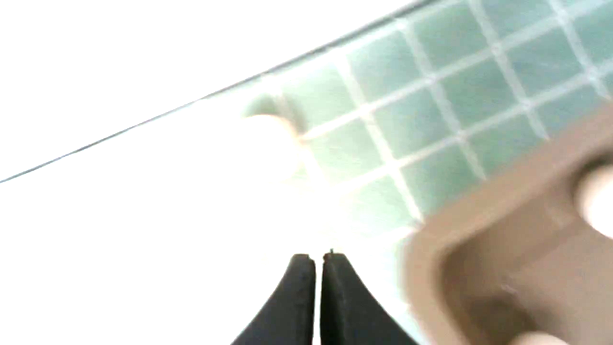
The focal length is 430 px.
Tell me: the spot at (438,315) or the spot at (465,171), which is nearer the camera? spot at (438,315)
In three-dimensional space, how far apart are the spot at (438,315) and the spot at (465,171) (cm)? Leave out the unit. 10.0
